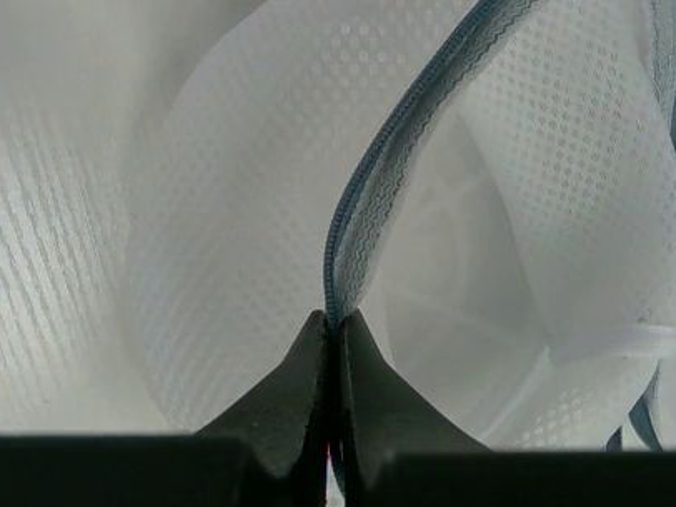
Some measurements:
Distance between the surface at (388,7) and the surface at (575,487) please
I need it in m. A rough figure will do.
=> 0.16 m.
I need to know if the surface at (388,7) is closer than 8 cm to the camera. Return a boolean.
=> False
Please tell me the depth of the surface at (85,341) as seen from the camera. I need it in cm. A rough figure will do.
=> 22 cm.
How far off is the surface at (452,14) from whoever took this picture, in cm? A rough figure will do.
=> 17 cm.
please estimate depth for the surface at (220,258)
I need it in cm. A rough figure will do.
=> 19 cm.
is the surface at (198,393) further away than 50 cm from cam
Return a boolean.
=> False
